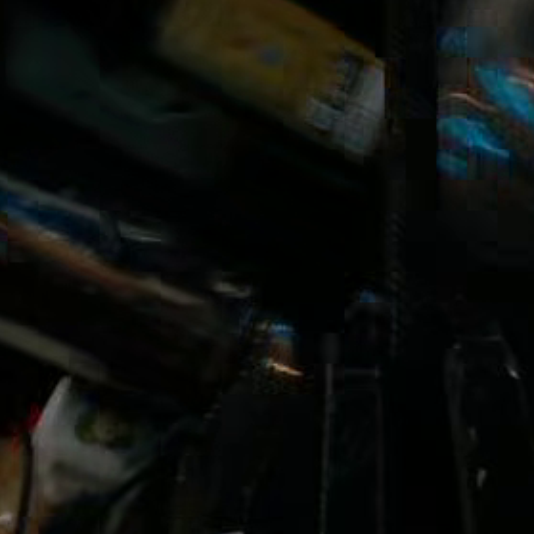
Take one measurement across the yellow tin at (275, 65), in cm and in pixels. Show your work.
Physical size ≈ 6.6 cm
Endpoints: (251, 107), (307, 10)
Size in the image = √((307 - 251)² + (107 - 10)²) = 112 px
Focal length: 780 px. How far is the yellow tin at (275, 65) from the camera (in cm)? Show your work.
Depth = focal length × physical size / size in the image = 780 × 6.6 / 112 = 46.0 cm
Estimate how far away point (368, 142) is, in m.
0.467
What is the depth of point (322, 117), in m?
0.464
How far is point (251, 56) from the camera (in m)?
0.455
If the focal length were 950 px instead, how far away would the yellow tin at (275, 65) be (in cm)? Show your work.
Depth = focal length × physical size / size in the image = 950 × 6.6 / 112 = 56.0 cm
